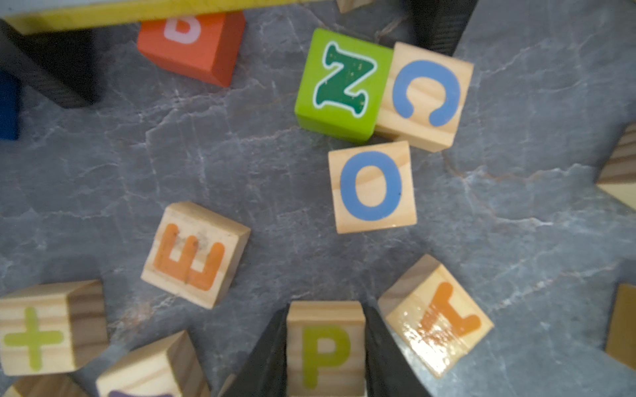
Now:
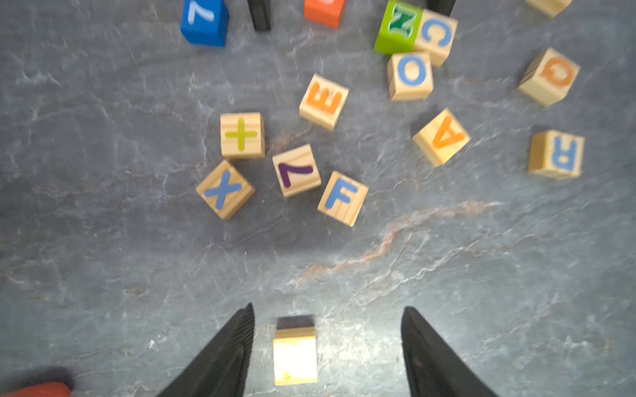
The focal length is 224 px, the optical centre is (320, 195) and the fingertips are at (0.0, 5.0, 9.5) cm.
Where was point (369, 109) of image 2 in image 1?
[295, 245]
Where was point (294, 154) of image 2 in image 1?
[136, 375]
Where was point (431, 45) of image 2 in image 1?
[413, 124]
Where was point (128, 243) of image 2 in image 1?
out of view
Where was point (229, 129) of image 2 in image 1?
[11, 329]
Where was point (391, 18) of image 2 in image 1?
[319, 77]
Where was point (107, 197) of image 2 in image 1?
out of view
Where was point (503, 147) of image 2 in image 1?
[559, 306]
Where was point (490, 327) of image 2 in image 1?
out of view
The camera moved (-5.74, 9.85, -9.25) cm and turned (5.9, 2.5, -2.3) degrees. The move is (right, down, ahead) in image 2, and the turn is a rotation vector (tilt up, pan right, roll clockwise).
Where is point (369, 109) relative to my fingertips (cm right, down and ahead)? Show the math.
Match in image 1: (295, 245)
Lens distortion: small
With the camera's turn undone = (295, 245) rotated by (-5.9, -2.5, 2.3) degrees = (282, 269)
Shift in y = 269 - 109 = 160 px
Pixels from centre = 269 - 195 = 74 px
Depth = (focal length * move down - pixels from centre * move ahead) / shift = (224 * 9.85 - 74 * (-9.25)) / 160 = (2206.4 - (-684.5)) / 160 = 2890.9 / 160 = 18.1 cm
Right of the camera: about 4.0 cm
Down from the camera: about -6.6 cm
From the fingertips = (right, down, depth) - fingertips = (4.0, -6.6, 18.1) - (0.0, 5.0, 9.5) = (4.0, -11.6, 8.6) cm
If I closed now, would that point be between the fingertips? no
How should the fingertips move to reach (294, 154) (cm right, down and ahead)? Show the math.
Match in image 1: (136, 375)
Lens distortion: small
With the camera's turn undone = (136, 375) rotated by (-5.9, -2.5, 2.3) degrees = (91, 416)
Shift in y = 416 - 154 = 262 px
Pixels from centre = 416 - 195 = 221 px
Depth = (focal length * move down - pixels from centre * move ahead) / shift = (224 * 9.85 - 221 * (-9.25)) / 262 = (2206.4 - (-2044.25)) / 262 = 4250.65 / 262 = 16.2 cm
Right of the camera: about -1.9 cm
Down from the camera: about -2.8 cm
From the fingertips = (right, down, depth) - fingertips = (-1.9, -2.8, 16.2) - (0.0, 5.0, 9.5) = (-1.9, -7.8, 6.7) cm
If I closed now, would that point be between the fingertips? no
